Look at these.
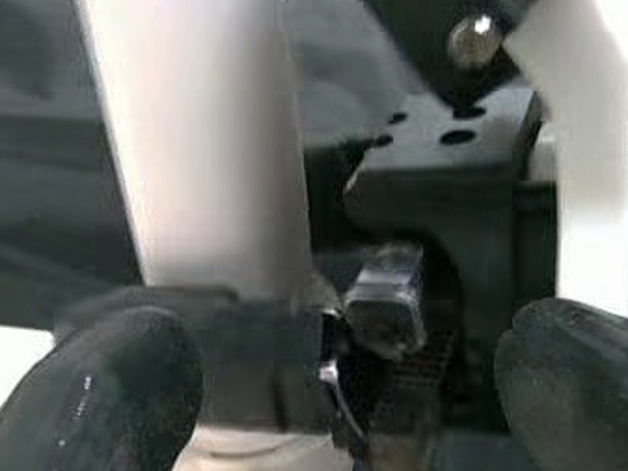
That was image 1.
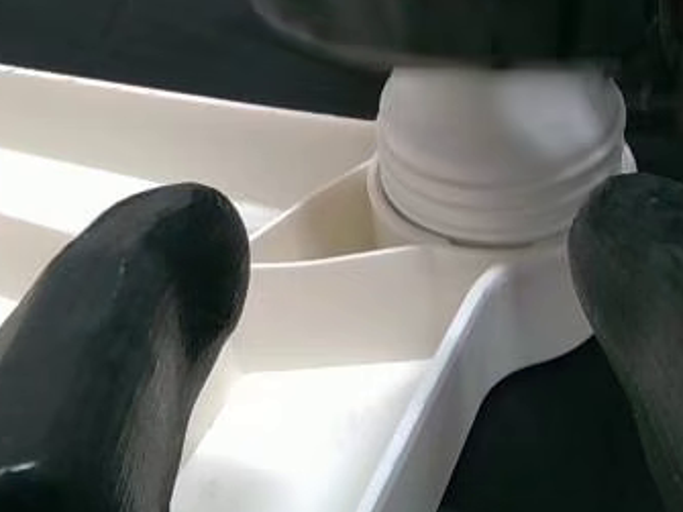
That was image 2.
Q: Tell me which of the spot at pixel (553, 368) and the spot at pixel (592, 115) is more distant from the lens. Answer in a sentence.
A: Comparing the spot at pixel (553, 368) with the spot at pixel (592, 115), the object at greater depth is the spot at pixel (553, 368).
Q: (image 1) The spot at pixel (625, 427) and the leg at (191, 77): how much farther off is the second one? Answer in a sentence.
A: From the camera, the leg at (191, 77) is more distant than the spot at pixel (625, 427) by 6.0cm.
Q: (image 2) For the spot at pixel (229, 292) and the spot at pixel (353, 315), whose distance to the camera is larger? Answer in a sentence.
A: Of the spot at pixel (229, 292) and the spot at pixel (353, 315), the more distant from the viewpoint is the spot at pixel (353, 315).
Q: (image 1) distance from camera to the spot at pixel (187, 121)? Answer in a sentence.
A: Measured from the camera, the spot at pixel (187, 121) is 13.2cm away.
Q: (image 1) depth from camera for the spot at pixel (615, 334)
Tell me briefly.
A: The depth at the spot at pixel (615, 334) is 8.0cm.
